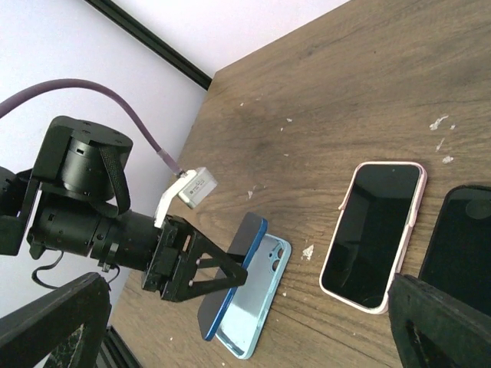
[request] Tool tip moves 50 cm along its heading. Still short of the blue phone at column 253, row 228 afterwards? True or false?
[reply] false
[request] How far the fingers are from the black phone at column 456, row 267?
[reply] 22.0 cm
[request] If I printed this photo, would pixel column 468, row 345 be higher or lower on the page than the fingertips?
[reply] lower
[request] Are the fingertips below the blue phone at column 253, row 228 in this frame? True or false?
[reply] true
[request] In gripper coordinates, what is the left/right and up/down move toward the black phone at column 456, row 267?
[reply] 16.5 cm to the right, 8.8 cm down
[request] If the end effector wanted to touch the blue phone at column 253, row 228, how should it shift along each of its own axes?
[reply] 0.7 cm to the right, 12.8 cm down, 23.0 cm forward
